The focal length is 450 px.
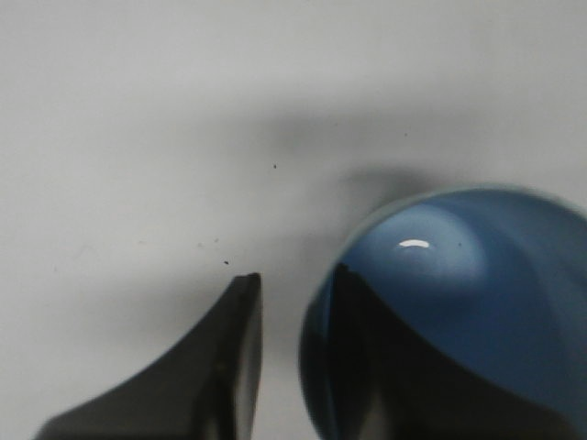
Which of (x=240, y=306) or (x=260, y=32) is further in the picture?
(x=260, y=32)

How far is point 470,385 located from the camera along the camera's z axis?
7.2 cm

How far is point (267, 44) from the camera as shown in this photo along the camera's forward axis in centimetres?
17.0

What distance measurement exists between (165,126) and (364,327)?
11.4 centimetres

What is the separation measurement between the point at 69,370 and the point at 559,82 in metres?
0.22

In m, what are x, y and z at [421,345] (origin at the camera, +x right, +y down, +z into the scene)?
(0.024, 0.028, 0.086)

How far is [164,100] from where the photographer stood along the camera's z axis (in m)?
0.17

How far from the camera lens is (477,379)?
7.5 cm

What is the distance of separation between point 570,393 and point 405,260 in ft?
0.22

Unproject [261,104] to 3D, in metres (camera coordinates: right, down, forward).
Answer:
(-0.012, -0.036, 0.171)

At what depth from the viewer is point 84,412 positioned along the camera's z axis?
0.06 meters

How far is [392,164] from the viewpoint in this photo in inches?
6.89

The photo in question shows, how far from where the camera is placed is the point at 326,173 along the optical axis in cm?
17.4

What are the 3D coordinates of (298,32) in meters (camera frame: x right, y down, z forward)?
(0.002, -0.063, 0.170)

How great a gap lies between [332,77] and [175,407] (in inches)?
5.39

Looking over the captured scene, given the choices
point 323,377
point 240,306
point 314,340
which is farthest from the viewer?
point 314,340

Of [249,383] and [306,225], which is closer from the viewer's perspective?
[249,383]

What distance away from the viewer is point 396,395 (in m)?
0.07

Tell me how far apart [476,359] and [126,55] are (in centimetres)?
17.1

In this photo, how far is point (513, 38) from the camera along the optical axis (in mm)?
172

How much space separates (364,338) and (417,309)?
0.10m

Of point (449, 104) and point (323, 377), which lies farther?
point (449, 104)

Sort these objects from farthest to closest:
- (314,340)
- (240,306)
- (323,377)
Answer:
1. (314,340)
2. (323,377)
3. (240,306)
